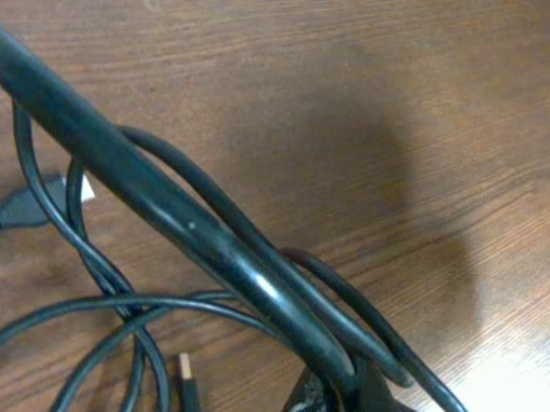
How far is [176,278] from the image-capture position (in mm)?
265

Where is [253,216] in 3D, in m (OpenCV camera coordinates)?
(-0.011, 0.006, 0.291)

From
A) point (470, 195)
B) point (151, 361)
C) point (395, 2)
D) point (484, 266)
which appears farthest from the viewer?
point (395, 2)

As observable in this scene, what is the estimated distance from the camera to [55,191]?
0.260 metres

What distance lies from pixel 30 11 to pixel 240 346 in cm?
22.5

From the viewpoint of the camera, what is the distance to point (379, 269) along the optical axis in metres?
0.303

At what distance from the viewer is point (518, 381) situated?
30.1cm

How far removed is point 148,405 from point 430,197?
0.225 meters

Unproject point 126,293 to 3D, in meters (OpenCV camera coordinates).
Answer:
(-0.070, 0.042, 0.244)

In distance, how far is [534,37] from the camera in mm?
463

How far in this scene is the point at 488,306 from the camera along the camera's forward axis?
0.318 metres

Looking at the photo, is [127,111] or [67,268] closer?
[67,268]

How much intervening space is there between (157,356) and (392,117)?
9.15 inches

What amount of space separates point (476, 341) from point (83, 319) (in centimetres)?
23.6

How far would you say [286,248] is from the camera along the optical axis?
0.285 m

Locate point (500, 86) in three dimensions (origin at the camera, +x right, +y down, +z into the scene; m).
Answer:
(0.206, -0.110, 0.414)

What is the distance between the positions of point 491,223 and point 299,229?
15.8 cm

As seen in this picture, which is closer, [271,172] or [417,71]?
[271,172]

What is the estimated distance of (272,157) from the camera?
311 millimetres

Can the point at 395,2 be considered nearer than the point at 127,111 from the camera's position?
No

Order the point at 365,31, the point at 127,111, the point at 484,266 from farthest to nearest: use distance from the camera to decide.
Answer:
the point at 365,31 > the point at 484,266 > the point at 127,111

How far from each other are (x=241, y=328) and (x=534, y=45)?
413 millimetres

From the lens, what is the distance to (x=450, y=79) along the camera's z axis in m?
0.395
